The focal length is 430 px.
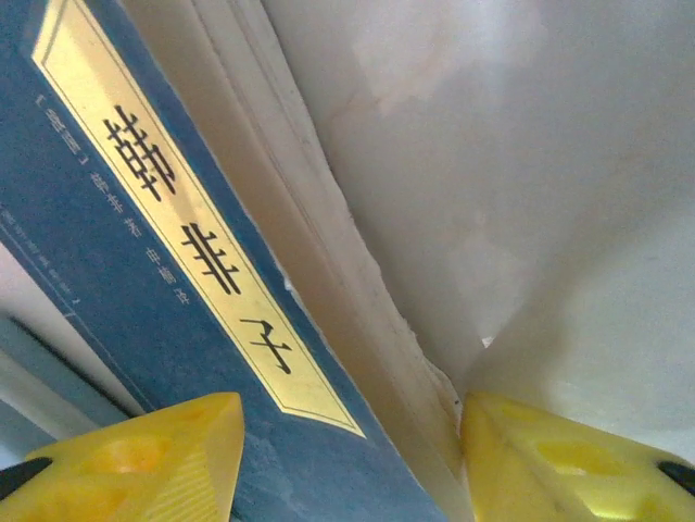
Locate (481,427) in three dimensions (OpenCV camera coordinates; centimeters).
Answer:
(2.6, 3.2, 7.9)

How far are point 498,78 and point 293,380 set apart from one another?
0.223 ft

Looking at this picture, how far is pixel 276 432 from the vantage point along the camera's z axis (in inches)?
4.41

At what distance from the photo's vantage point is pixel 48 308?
165 mm

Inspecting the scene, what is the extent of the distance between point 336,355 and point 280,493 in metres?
0.089

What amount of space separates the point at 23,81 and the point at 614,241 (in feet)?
0.366

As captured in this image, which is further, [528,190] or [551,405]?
[551,405]

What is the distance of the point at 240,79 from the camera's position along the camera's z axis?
5.8cm

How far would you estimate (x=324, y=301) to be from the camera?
70mm

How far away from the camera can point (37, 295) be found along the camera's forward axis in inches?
6.35

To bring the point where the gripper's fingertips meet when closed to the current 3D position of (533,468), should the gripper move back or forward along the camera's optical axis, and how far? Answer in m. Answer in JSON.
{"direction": "back", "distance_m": 0.032}

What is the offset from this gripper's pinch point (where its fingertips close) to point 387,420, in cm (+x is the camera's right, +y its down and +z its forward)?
(0.7, -0.4, -1.3)

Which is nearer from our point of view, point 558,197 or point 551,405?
point 558,197

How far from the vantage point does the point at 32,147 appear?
9.7cm

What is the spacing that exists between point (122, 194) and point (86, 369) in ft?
0.425

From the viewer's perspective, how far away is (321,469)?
0.110 m

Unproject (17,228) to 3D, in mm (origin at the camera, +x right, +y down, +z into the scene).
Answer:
(-100, -9, 130)

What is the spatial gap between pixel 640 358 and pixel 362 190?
5.6cm

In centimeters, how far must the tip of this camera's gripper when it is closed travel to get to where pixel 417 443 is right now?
1.8

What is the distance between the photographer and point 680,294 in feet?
0.210

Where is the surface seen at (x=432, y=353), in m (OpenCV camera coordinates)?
(0.019, 0.020, 0.092)

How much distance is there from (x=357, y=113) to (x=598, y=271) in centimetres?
4.6

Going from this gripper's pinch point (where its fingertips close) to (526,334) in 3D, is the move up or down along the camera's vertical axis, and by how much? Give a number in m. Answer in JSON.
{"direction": "up", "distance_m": 0.020}

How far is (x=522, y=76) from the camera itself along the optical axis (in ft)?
0.189
